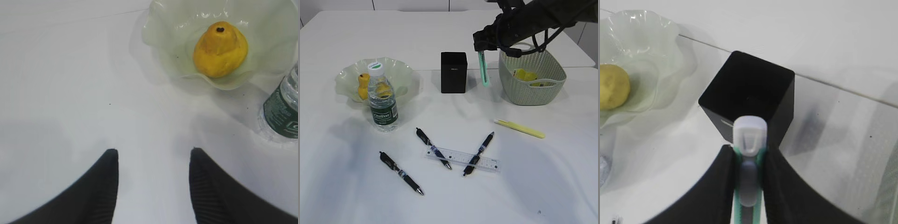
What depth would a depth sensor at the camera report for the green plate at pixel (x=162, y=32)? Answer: approximately 36.4 cm
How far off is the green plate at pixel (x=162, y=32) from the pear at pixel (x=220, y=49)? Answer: approximately 11.0 cm
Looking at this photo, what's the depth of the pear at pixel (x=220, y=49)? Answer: approximately 29.1 cm
